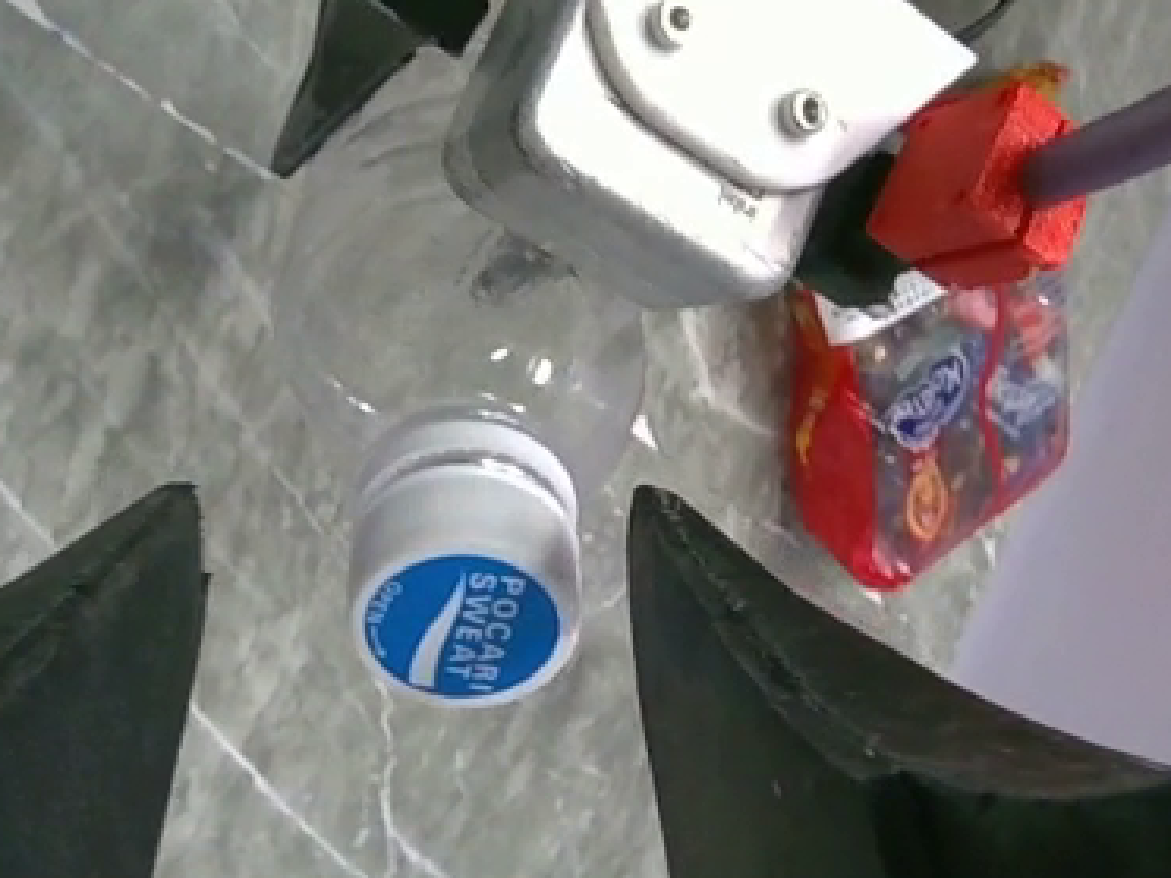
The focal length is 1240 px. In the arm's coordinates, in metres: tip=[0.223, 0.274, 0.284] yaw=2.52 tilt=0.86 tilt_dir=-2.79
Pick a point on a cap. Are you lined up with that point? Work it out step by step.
Cap: at (464, 574)
Going straight down, the gripper lands at: (391, 508)
Offset right in the picture ~ 0.006 m
Offset up in the picture ~ -0.008 m
Picture right, in the arm's axes = (cos(yaw), sin(yaw)) = (cos(2.52), sin(2.52)) = (-0.813, 0.582)
Picture up, in the arm's axes = (-sin(yaw), cos(yaw)) = (-0.582, -0.813)
Move = offset right * picture right + offset up * picture up = 0.006 * (-0.813, 0.582) + (-0.008) * (-0.582, -0.813) = (0.000, 0.010) m
New position = tip + move = (0.223, 0.274) + (0.000, 0.010) = (0.223, 0.284) m
Length of the move = sqrt(0.000**2 + 0.010**2) = 0.010 m
Lined up (within 0.02 m)? 0.010 < 0.02, so yes
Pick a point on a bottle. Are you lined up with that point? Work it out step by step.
Bottle: at (470, 379)
Going straight down, the gripper lands at: (391, 508)
Offset right in the picture ~ 0.025 m
Offset up in the picture ~ 0.009 m
Picture right, in the arm's axes = (cos(yaw), sin(yaw)) = (cos(2.52), sin(2.52)) = (-0.813, 0.582)
Picture up, in the arm's axes = (-sin(yaw), cos(yaw)) = (-0.582, -0.813)
Move = offset right * picture right + offset up * picture up = 0.025 * (-0.813, 0.582) + 0.009 * (-0.582, -0.813) = (-0.026, 0.007) m
New position = tip + move = (0.223, 0.274) + (-0.026, 0.007) = (0.197, 0.281) m
Length of the move = sqrt((-0.026)**2 + 0.007**2) = 0.027 m
Lined up (within 0.02 m)? 0.027 >= 0.02, so no
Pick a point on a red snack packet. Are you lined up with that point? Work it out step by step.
Red snack packet: at (923, 416)
Going straight down, the gripper lands at: (391, 508)
Offset right in the picture ~ 0.385 m
Offset up in the picture ~ -0.082 m (measured parallel to the ground, though from here the point appears above the landing spot)
Picture right, in the arm's axes = (cos(yaw), sin(yaw)) = (cos(2.52), sin(2.52)) = (-0.813, 0.582)
Picture up, in the arm's axes = (-sin(yaw), cos(yaw)) = (-0.582, -0.813)
Move = offset right * picture right + offset up * picture up = 0.385 * (-0.813, 0.582) + (-0.082) * (-0.582, -0.813) = (-0.265, 0.291) m
New position = tip + move = (0.223, 0.274) + (-0.265, 0.291) = (-0.042, 0.565) m
Length of the move = sqrt((-0.265)**2 + 0.291**2) = 0.394 m
Lined up (within 0.02 m)? 0.394 >= 0.02, so no
